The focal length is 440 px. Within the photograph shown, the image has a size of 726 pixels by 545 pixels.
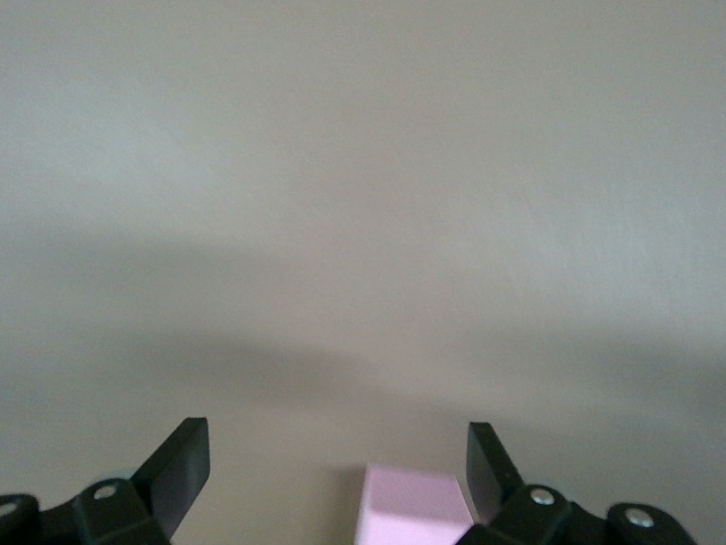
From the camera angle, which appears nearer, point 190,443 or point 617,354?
point 190,443

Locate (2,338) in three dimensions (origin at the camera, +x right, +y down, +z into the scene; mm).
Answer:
(-246, 42, 295)

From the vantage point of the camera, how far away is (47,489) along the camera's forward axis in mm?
300

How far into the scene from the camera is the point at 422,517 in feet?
0.805

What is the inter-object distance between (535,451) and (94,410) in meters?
0.300

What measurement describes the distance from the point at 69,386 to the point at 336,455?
0.613 ft

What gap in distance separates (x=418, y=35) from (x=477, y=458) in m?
0.254

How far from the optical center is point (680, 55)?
277 millimetres

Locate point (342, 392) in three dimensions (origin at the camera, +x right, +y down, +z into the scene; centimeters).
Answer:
(-1.6, 7.7, 29.3)

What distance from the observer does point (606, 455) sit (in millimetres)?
293

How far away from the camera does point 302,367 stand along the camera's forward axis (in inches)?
11.52

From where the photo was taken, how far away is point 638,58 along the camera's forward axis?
0.910 feet

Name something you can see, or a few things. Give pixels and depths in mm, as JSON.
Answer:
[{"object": "light pink block", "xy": [415, 506], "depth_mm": 255}]

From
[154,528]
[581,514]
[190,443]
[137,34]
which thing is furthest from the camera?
[137,34]

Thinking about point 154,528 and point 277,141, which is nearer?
point 154,528

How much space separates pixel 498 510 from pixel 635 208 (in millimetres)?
245

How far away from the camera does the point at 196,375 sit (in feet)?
0.965

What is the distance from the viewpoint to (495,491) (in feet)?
0.382
